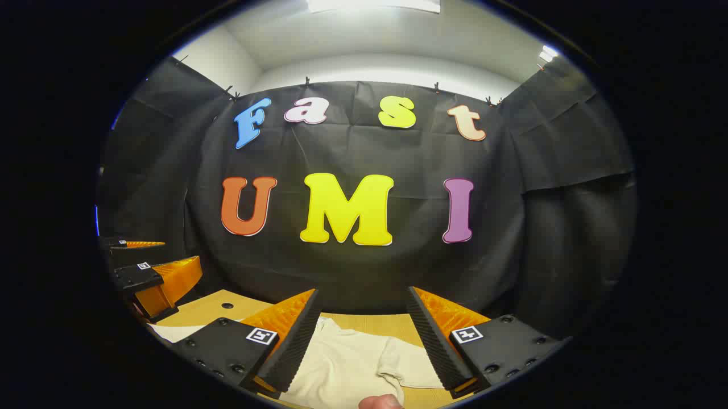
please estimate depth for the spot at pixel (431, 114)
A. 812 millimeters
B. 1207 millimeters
A
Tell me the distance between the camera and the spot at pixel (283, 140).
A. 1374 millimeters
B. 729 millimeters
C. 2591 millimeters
B
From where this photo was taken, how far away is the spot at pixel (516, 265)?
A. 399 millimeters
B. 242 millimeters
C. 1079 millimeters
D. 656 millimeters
D
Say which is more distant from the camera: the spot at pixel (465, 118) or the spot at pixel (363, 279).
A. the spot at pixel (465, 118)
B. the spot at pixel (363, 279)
A
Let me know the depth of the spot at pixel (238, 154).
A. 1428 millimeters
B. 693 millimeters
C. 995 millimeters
B
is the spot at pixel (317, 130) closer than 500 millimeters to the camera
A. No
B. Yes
A
